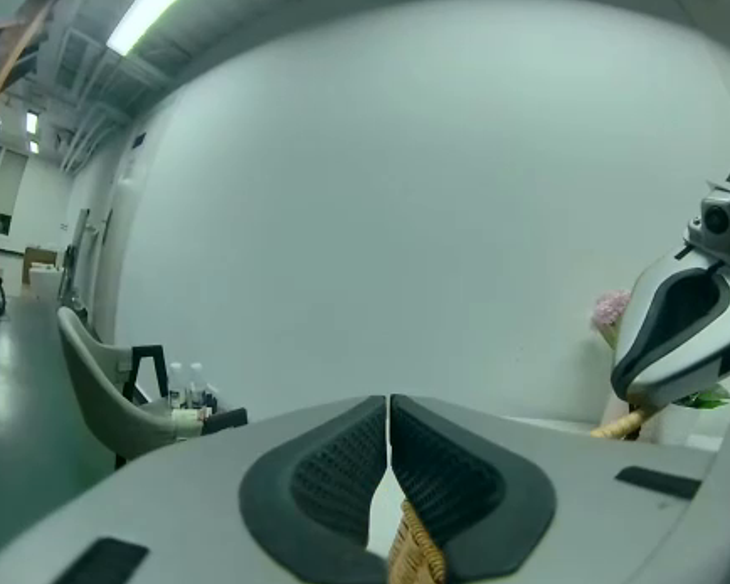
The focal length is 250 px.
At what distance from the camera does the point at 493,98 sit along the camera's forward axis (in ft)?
1.879

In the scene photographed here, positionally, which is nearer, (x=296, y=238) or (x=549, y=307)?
(x=549, y=307)

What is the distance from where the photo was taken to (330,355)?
73.4 cm

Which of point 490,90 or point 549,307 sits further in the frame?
point 490,90

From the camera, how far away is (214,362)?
95.4 centimetres

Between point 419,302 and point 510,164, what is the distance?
0.438 m

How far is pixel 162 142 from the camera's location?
4.761ft

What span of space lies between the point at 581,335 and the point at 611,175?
42.1cm

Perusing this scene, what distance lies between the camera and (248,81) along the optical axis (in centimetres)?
106.6

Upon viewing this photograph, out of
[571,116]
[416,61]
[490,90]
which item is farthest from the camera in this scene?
[416,61]

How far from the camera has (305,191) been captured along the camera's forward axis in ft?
2.677

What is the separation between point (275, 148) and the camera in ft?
2.961

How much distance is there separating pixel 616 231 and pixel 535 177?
24.6cm

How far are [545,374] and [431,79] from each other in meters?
0.927

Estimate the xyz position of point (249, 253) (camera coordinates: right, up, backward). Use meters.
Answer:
(-0.428, 0.139, -0.903)

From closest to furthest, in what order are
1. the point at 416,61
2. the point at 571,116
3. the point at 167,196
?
the point at 571,116 < the point at 416,61 < the point at 167,196

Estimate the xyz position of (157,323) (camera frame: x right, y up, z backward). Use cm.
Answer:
(-111.9, -18.6, -118.7)

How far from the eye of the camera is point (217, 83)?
1.220m

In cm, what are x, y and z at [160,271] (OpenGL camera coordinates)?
(-111.7, 9.4, -120.6)

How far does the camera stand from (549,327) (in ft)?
1.653

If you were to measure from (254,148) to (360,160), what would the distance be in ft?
1.786

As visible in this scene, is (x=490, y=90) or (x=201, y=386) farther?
(x=201, y=386)

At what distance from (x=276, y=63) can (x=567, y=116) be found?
52.24 inches
